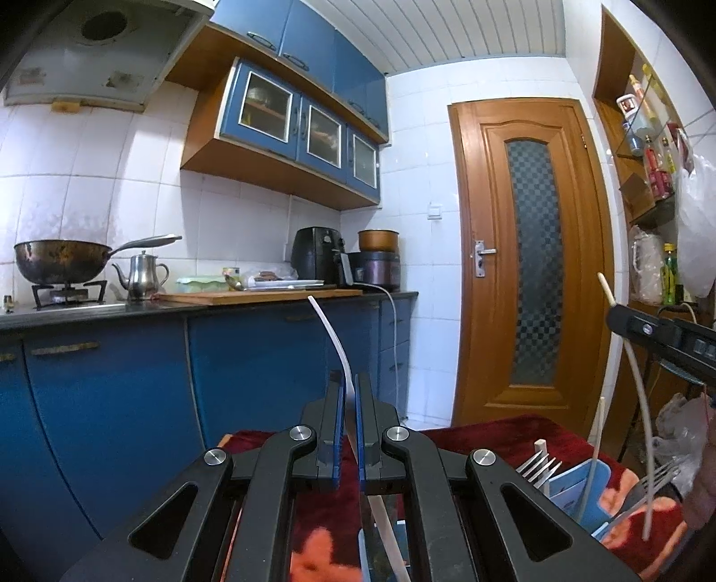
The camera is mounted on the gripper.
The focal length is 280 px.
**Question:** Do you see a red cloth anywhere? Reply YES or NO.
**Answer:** YES.

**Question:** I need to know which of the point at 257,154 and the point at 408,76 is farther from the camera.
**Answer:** The point at 408,76.

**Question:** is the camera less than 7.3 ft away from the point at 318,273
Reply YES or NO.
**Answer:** YES.

